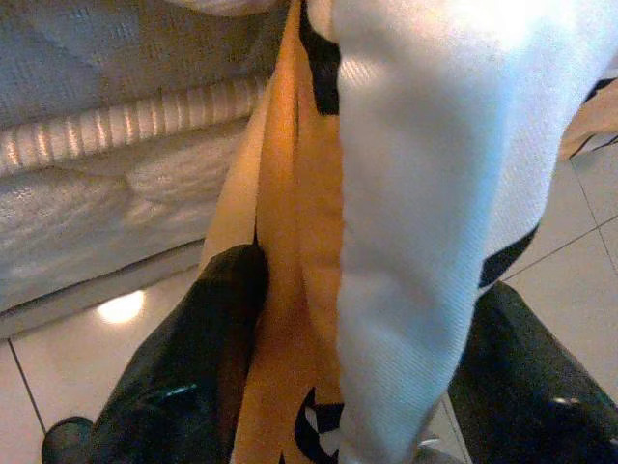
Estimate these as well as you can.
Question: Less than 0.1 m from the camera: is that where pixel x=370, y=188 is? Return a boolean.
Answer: true

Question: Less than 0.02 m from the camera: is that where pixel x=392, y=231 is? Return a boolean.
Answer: false

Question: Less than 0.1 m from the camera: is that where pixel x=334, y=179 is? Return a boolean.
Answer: true

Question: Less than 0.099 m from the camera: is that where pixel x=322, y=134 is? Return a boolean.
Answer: true

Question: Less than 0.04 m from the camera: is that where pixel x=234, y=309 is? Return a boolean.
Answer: false

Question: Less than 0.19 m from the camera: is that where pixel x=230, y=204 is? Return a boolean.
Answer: true

